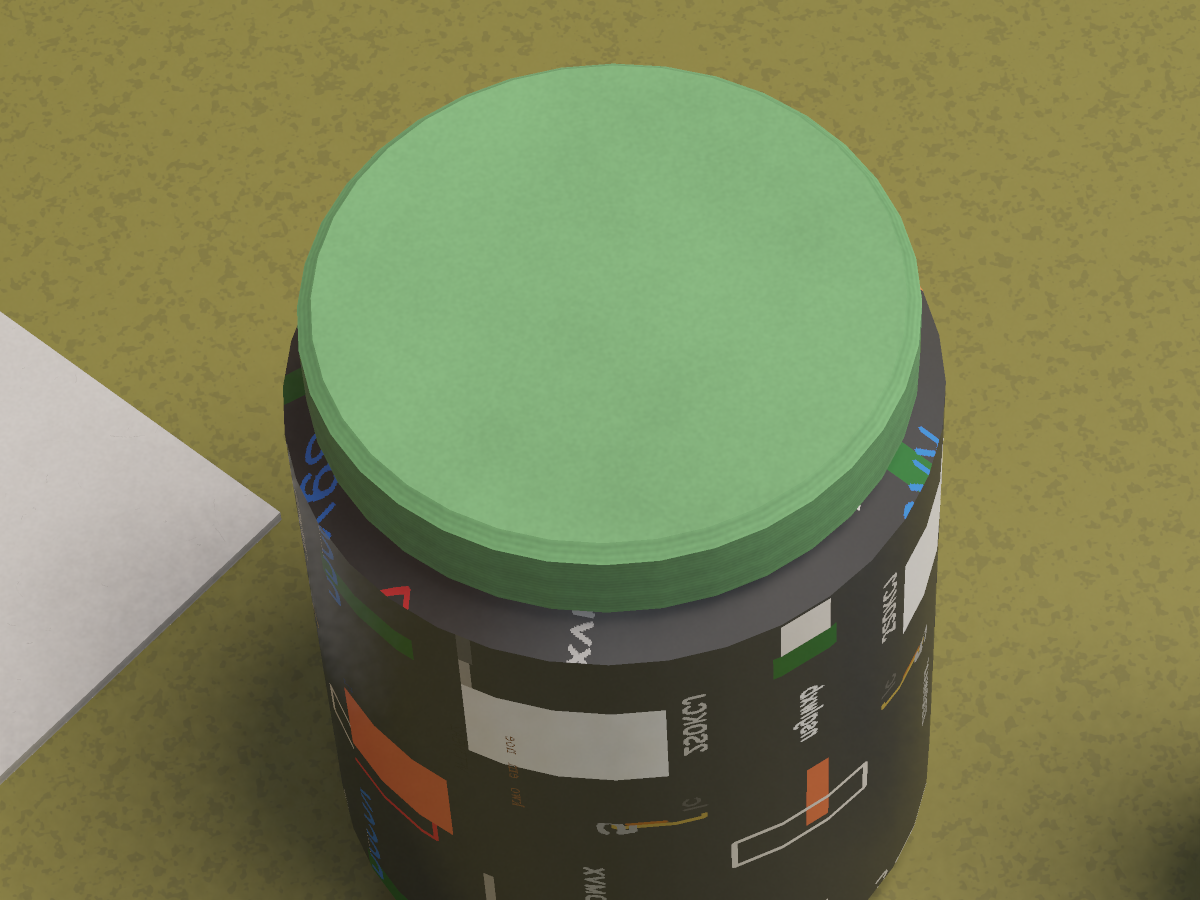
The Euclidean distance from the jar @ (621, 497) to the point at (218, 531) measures 6 inches.
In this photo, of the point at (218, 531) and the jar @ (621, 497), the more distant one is the point at (218, 531).
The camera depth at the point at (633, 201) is 23 inches.
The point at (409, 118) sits 30 inches from the camera.
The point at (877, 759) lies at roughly 25 inches from the camera.
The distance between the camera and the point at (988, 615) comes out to 27 inches.
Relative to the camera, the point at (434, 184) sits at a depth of 23 inches.
